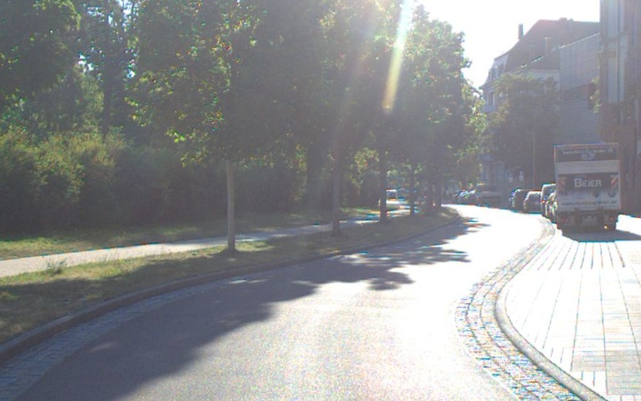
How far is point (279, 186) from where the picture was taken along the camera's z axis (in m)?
60.6

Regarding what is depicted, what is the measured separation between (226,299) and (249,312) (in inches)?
76.8

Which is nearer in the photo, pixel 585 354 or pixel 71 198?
pixel 585 354

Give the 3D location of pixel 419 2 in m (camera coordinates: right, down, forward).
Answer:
(3.79, -7.23, 49.38)

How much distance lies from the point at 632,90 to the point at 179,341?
67.1 metres

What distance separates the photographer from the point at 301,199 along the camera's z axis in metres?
68.6

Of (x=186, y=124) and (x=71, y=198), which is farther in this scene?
(x=71, y=198)

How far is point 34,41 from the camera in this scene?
16661 mm

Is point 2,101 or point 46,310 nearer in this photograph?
point 46,310

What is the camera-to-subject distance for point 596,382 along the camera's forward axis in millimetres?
10120

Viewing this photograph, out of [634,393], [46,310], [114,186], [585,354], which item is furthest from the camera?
[114,186]

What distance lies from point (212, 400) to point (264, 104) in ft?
64.0

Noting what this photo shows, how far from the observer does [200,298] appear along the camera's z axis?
17.5 m

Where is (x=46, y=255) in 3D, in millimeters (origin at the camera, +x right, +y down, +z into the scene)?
(-5324, 1022, 25869)

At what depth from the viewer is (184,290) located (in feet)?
62.6

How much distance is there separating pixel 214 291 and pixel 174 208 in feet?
80.8

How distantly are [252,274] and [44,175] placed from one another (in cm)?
1238

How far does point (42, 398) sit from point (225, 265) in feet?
43.9

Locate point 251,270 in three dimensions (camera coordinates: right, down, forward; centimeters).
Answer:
(-124, 121, 2365)

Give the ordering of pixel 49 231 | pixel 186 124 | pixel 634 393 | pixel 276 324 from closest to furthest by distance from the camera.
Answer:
pixel 634 393, pixel 276 324, pixel 186 124, pixel 49 231

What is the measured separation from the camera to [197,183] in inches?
1781

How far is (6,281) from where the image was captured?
19.2 meters

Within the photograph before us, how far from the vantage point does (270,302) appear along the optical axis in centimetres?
1660
